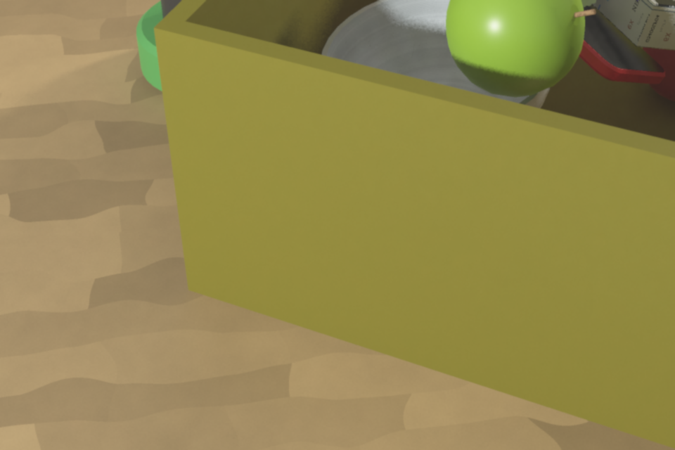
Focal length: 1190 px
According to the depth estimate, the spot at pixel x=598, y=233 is 51.4 cm from the camera.
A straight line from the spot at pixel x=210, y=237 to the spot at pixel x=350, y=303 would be 8.2 cm long.
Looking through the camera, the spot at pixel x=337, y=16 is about 72.9 cm away.
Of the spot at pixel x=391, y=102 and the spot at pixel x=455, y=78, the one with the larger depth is the spot at pixel x=455, y=78.
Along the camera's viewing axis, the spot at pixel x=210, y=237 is 62.5 cm out.
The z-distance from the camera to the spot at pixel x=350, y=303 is 61.1 cm.
